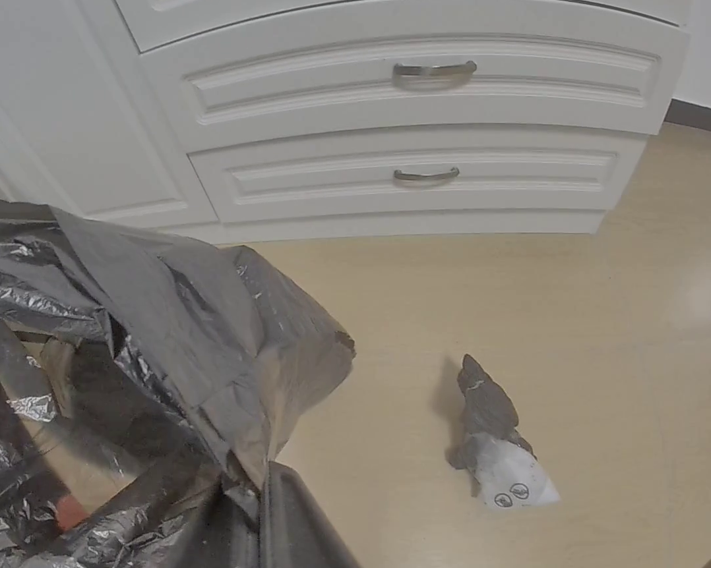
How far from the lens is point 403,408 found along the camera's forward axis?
0.53 meters

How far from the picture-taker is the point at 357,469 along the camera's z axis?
18.53 inches

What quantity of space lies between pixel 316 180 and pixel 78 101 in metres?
0.44

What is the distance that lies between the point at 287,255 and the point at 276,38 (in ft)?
1.40

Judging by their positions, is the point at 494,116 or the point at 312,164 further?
the point at 312,164

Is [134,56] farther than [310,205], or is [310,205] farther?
[310,205]

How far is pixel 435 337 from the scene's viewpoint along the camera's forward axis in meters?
0.59

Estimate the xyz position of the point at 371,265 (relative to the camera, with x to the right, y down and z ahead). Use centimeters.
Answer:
(3.3, -3.5, 68.6)

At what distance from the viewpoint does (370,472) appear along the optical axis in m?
0.47

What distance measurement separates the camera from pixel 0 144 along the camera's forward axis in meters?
0.42

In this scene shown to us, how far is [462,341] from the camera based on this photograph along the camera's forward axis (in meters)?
0.59

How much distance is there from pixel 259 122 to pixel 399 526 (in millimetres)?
618

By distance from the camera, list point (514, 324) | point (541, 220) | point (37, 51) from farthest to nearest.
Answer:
point (541, 220) → point (514, 324) → point (37, 51)

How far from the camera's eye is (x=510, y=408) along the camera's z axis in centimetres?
43.9

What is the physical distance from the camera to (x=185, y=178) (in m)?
0.56

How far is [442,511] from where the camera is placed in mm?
436

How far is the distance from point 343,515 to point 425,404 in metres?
0.20

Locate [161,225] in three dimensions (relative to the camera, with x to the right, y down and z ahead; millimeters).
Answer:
(-417, -134, 662)

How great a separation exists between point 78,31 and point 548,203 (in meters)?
0.84

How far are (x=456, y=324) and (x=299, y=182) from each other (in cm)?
36.9

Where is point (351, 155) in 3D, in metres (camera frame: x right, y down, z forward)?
(-0.001, -0.210, 0.553)

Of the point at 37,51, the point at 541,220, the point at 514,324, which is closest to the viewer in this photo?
the point at 37,51

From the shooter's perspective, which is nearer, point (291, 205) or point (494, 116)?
point (494, 116)
